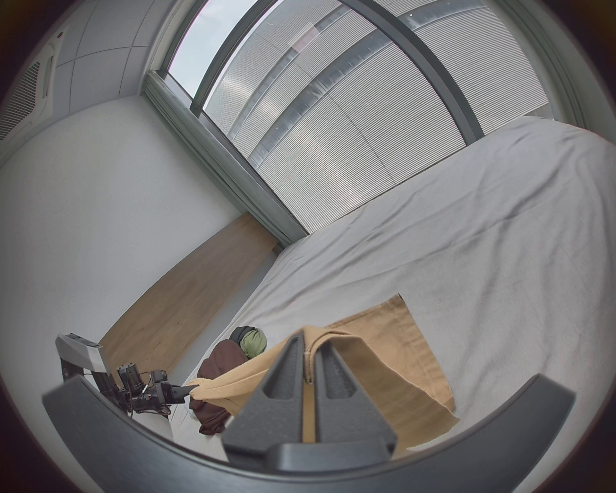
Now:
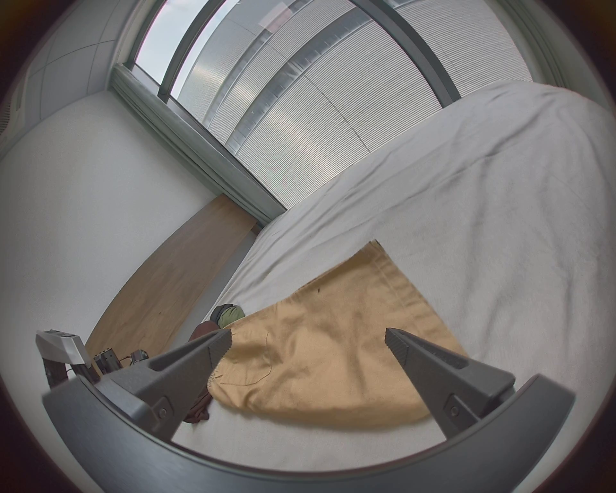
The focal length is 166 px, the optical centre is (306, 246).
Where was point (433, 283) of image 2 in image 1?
[443, 343]
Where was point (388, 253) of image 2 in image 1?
[408, 308]
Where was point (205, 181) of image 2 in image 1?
[231, 199]
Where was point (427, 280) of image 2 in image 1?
[438, 339]
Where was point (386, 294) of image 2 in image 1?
[403, 347]
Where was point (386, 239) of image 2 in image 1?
[408, 293]
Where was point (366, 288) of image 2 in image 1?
[387, 338]
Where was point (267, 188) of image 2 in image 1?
[291, 212]
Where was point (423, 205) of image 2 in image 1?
[444, 265]
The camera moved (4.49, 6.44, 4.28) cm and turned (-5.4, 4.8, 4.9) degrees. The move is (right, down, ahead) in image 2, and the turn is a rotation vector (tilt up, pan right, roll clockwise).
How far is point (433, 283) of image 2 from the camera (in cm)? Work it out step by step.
Same point in image 1: (443, 343)
Lens distortion: too large to triangulate
Depth ~ 17.0 cm
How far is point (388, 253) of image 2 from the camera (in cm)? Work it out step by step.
Same point in image 1: (408, 308)
Lens distortion: too large to triangulate
Depth ~ 26.1 cm
